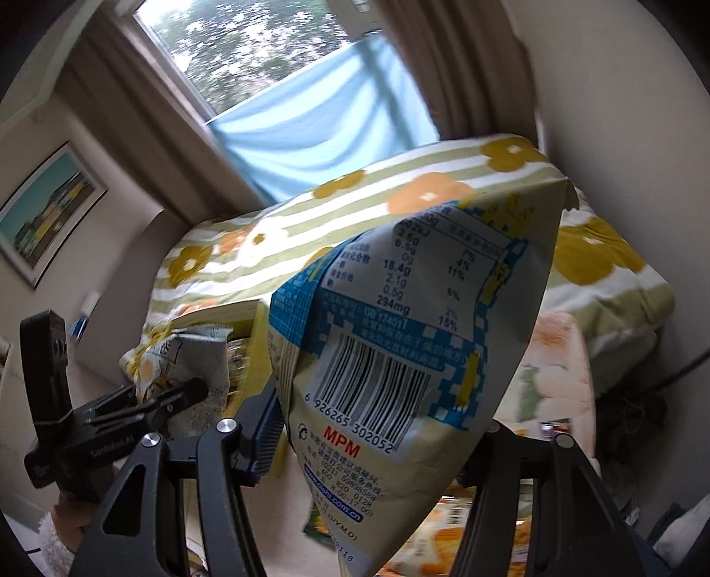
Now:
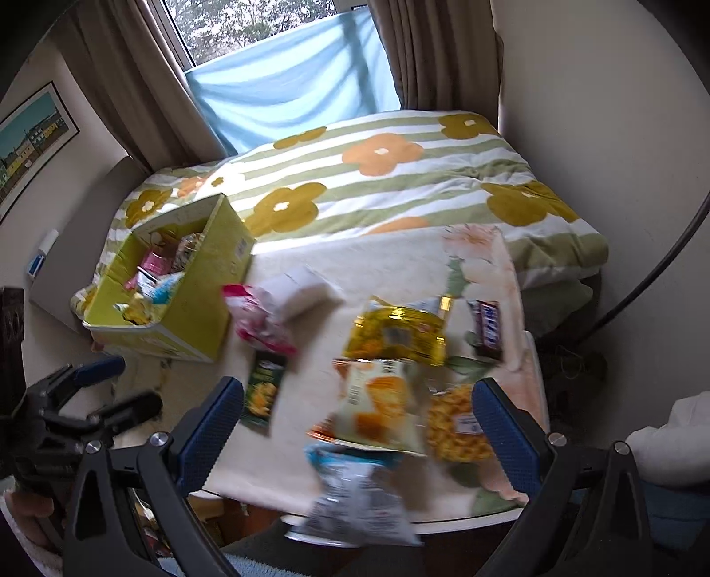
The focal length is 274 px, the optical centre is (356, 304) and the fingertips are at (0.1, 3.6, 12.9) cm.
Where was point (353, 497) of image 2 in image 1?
out of view
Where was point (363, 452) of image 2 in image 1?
out of view
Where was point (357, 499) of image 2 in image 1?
out of view
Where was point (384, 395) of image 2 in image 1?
[449, 547]
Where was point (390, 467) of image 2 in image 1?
out of view
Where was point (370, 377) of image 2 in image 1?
[436, 529]
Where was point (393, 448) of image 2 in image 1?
out of view
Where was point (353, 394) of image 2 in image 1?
[420, 547]
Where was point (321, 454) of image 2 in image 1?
out of view
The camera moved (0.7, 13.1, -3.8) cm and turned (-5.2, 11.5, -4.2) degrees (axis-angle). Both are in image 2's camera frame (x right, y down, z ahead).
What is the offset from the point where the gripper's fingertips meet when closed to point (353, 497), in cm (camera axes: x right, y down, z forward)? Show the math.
In image 1: out of view, so can't triangulate
Depth by eye ≈ 18.0 cm
Right of the camera ≈ -0.3 cm
Down from the camera ≈ 15.4 cm
Offset = (right, down, depth) - fingertips = (-0.3, 15.4, 18.0) - (0.1, 3.6, 12.9) = (-0.4, 11.8, 5.1) cm
Between the fingers? no
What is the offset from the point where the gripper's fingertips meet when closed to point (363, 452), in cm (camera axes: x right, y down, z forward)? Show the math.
In image 1: out of view, so can't triangulate
Depth by eye ≈ 21.6 cm
Right of the camera ≈ 0.6 cm
Down from the camera ≈ 13.1 cm
Offset = (right, down, depth) - fingertips = (0.6, 13.1, 21.6) - (0.1, 3.6, 12.9) = (0.5, 9.5, 8.7) cm
Between the fingers? no
